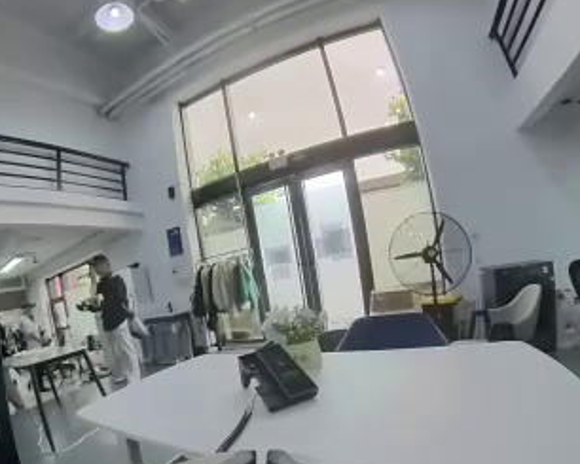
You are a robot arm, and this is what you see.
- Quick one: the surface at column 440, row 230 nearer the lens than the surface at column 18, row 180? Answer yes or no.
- Yes.
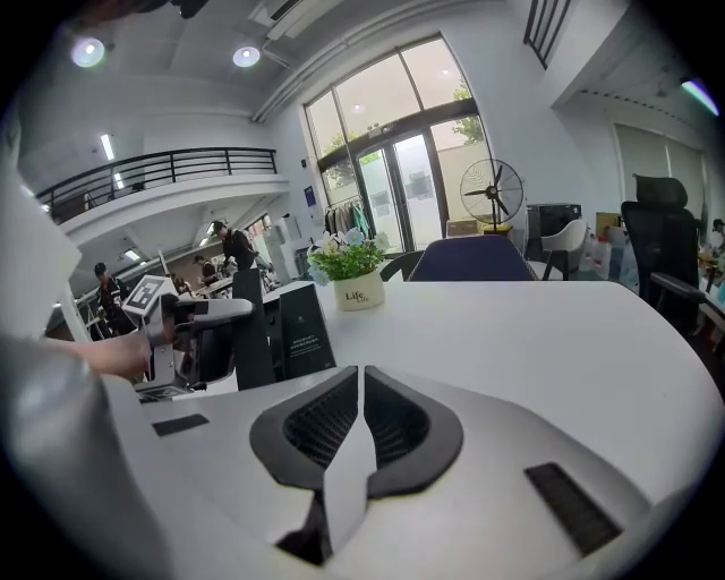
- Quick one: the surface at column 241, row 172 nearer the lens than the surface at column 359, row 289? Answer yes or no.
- No.
